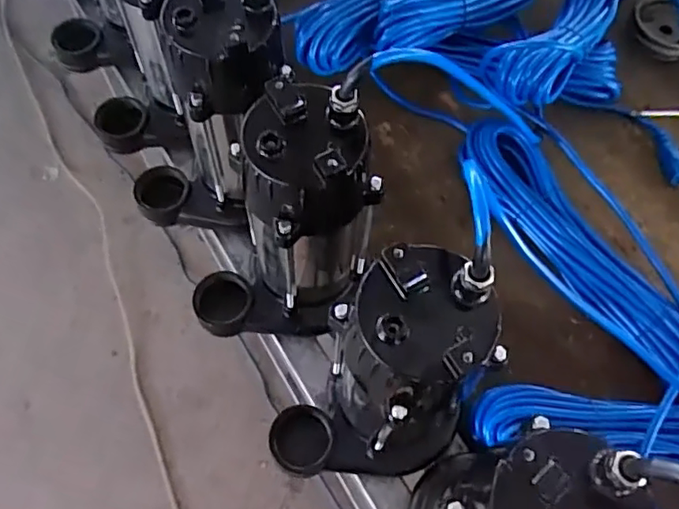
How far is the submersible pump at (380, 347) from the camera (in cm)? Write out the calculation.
Edge pixels: (428, 245), (312, 475)
Physical size: about 18.5 cm
Size in pixels = sqrt((428 - 312)^2 + (475 - 245)^2) = 258 px
Focal length: about 610 px
Distance = focal length * physical size / size in pixels = 610 * 18.5 / 258 = 43.7 cm
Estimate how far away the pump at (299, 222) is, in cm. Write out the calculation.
Edge pixels: (336, 85), (265, 333)
Physical size: about 20.4 cm
Size in pixels = sqrt((336 - 265)^2 + (333 - 85)^2) = 258 px
Distance = focal length * physical size / size in pixels = 610 * 20.4 / 258 = 48.2 cm
